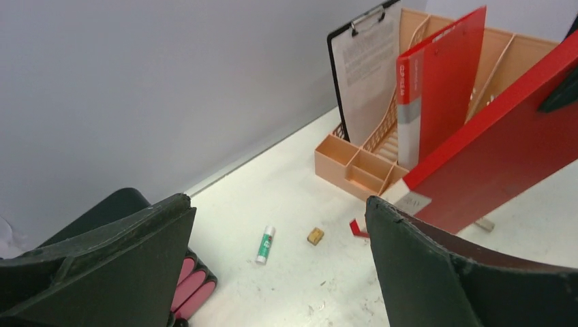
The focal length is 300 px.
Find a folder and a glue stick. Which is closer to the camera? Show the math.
Folder: at (438, 64), depth ≈ 52.1 cm
Glue stick: at (270, 229), depth ≈ 64.0 cm
Comparison: 52.1 < 64.0
Closer: folder
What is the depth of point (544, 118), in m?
0.30
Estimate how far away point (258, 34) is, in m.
0.61
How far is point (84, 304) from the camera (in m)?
0.07
